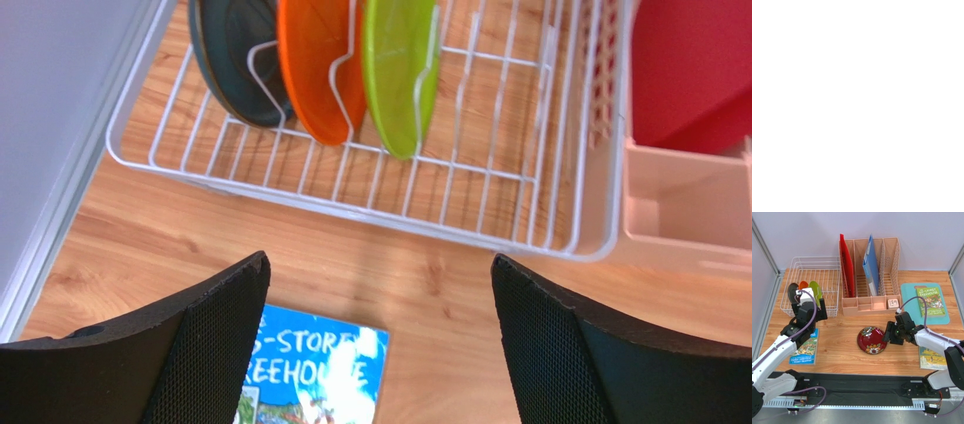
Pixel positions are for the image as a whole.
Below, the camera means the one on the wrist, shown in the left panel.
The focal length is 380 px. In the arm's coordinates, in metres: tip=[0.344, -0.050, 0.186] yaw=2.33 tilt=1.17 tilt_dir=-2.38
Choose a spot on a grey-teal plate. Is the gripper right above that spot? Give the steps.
Grey-teal plate: at (231, 62)
Going straight down, the gripper lands at: (381, 299)
Offset right in the picture: about -0.104 m
Offset up in the picture: about 0.152 m
Picture right, in the arm's axes = (cos(yaw), sin(yaw)) = (cos(2.33), sin(2.33)) = (-0.688, 0.725)
Picture up, in the arm's axes = (-sin(yaw), cos(yaw)) = (-0.725, -0.688)
Move = offset right * picture right + offset up * picture up = -0.104 * (-0.688, 0.725) + 0.152 * (-0.725, -0.688) = (-0.039, -0.180) m
New position = tip + move = (0.344, -0.050) + (-0.039, -0.180) = (0.305, -0.230) m
Distance to move = sqrt((-0.039)^2 + (-0.180)^2) = 0.184 m
Lined up (within 0.02 m)? 0.184 >= 0.02, so no
